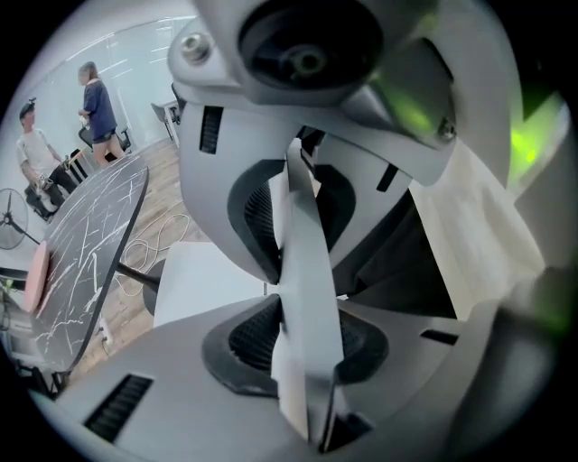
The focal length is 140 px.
What distance separates the spot at (345, 190) from the camera? A rough figure will do.

3 inches

Which sits in front relative to the camera, the backrest @ (306, 262) or the spot at (345, 244)?

the backrest @ (306, 262)

The spot at (189, 219) is how far from the camera? A rough figure will do.

39 inches

